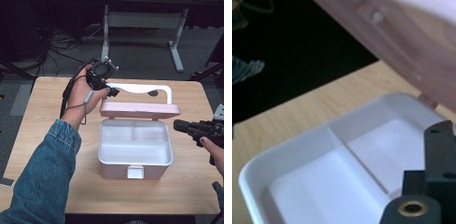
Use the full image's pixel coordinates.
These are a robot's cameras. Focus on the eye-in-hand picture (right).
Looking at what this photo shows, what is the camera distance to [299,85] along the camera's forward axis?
118.4 centimetres

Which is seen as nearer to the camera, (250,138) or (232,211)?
(232,211)

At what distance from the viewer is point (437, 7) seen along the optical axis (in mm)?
129

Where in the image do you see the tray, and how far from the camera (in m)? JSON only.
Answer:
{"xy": [330, 181], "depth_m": 0.292}

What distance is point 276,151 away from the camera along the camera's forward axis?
1.001ft

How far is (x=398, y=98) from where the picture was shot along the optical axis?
0.326 meters

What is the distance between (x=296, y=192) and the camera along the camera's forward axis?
0.293 m

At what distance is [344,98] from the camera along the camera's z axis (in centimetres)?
60.9

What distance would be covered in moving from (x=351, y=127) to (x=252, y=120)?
34.1 cm

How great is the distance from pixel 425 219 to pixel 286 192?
242 millimetres

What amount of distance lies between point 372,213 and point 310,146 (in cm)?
8.9

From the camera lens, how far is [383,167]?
0.285m

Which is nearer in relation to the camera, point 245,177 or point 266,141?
point 245,177

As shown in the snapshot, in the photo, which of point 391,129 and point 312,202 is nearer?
point 312,202

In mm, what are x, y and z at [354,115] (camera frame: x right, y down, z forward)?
(11, 4, 322)

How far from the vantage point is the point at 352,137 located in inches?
12.77

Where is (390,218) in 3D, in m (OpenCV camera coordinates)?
(0.009, 0.021, 0.068)

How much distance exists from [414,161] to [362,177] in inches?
1.76
